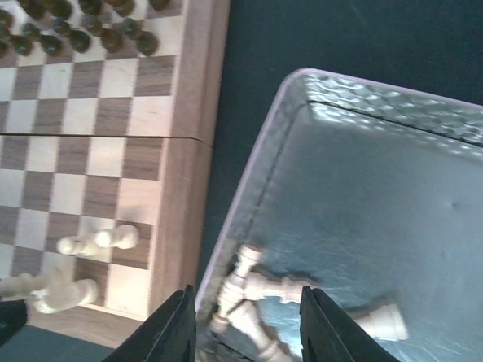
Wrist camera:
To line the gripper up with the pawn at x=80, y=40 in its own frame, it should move 4.9 in left and 2.9 in up.
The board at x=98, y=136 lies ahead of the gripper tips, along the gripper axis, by 6.0 in.
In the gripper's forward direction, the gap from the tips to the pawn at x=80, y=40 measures 7.5 in.
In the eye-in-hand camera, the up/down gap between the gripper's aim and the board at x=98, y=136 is 0.4 in up.
